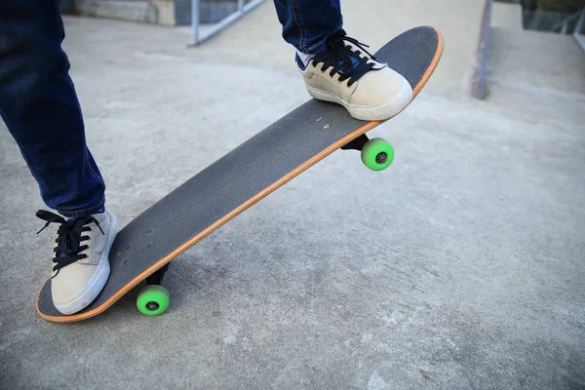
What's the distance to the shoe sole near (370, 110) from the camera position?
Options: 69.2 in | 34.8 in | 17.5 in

34.8 in

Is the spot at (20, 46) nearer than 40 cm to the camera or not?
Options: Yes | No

No

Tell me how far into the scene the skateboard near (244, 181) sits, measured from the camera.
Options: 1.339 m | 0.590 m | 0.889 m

0.889 m

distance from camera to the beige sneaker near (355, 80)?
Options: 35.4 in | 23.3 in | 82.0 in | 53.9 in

35.4 in

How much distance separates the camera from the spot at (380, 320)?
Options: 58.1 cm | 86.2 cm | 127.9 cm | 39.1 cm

86.2 cm

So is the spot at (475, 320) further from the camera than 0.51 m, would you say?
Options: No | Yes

Yes

